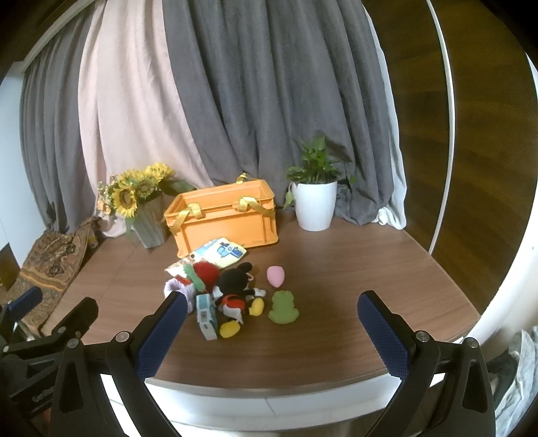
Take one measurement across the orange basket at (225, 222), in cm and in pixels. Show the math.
Real size ≈ 27.9 cm
Edges: (168, 227), (275, 210)
Size in pixels = √((275 − 168)² + (227 − 210)²) = 108 px
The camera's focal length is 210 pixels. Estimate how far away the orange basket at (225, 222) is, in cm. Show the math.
Distance from the camera = focal length × real size ÷ size in pixels = 210 × 27.9 ÷ 108 = 54.2 cm
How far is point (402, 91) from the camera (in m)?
0.413
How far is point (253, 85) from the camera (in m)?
0.557
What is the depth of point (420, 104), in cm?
36.7
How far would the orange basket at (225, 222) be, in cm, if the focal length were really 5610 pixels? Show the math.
Distance from the camera = focal length × real size ÷ size in pixels = 5610 × 27.9 ÷ 108 = 1449.2 cm
